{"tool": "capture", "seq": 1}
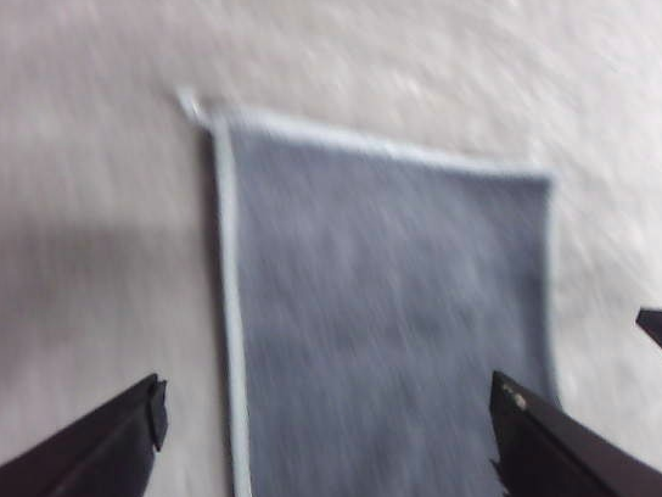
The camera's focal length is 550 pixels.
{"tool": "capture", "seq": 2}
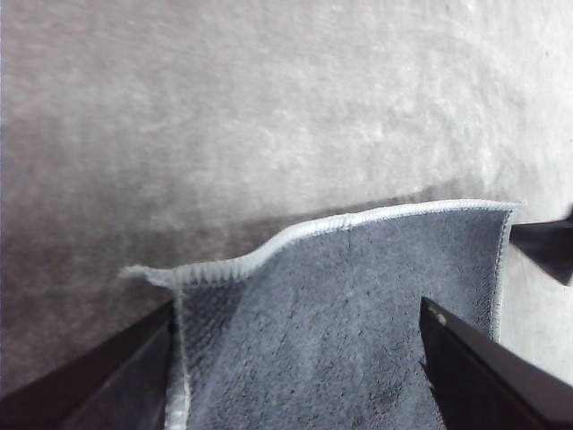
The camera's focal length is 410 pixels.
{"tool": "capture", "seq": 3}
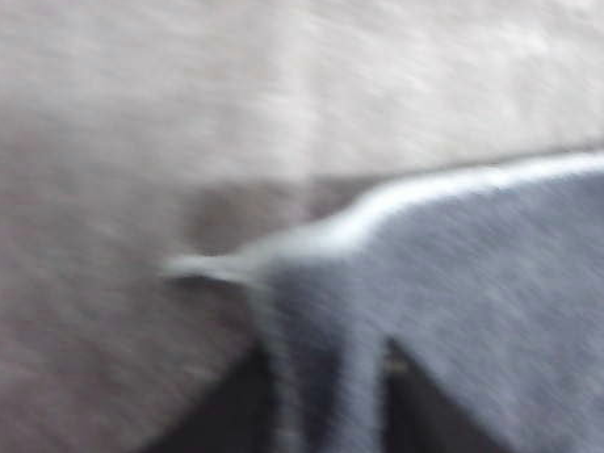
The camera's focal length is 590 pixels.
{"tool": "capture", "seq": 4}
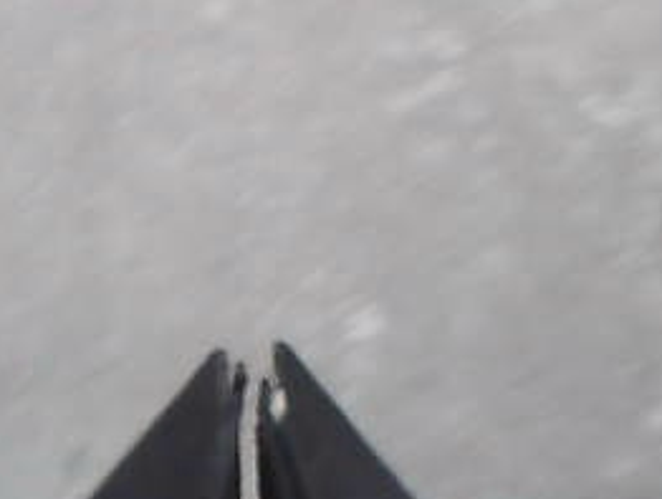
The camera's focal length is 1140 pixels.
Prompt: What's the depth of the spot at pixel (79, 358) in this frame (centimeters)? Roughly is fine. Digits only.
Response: 28

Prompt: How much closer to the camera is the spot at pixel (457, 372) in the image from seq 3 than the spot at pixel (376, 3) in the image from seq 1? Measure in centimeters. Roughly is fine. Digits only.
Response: 13

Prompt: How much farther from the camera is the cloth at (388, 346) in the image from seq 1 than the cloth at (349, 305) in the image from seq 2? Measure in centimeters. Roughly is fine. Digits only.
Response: 7

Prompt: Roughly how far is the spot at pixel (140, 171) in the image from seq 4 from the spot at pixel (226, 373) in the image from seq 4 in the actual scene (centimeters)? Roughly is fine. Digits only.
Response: 22

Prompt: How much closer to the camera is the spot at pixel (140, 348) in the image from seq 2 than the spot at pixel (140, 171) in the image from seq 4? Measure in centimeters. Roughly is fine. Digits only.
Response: 25

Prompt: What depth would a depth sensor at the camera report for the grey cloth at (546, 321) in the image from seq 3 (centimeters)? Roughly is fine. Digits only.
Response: 19

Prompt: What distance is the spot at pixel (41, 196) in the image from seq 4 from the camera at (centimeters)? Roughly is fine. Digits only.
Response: 32

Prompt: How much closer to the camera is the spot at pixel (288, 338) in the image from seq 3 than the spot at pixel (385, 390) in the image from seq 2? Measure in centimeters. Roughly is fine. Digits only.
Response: 8

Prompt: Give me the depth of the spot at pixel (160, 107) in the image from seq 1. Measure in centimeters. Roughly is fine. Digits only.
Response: 19

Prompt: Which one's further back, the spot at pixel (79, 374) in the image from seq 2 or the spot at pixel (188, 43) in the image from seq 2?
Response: spot at pixel (188, 43) in the image from seq 2

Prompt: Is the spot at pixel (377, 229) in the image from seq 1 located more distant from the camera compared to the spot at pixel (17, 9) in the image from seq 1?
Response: yes

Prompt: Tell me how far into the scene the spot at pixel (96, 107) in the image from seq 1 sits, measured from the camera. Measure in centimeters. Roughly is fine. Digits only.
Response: 18

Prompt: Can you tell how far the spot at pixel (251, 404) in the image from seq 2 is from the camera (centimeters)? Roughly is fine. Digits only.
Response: 14

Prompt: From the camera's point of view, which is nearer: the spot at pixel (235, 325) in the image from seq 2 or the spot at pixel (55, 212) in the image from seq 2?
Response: spot at pixel (55, 212) in the image from seq 2

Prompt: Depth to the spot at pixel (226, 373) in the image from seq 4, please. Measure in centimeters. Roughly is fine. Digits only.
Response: 12

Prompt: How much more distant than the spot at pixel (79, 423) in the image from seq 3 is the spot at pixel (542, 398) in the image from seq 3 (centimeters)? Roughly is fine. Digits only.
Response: 8

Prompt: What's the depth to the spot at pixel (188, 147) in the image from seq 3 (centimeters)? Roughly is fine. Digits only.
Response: 12

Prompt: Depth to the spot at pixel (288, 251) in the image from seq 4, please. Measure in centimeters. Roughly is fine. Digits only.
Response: 33

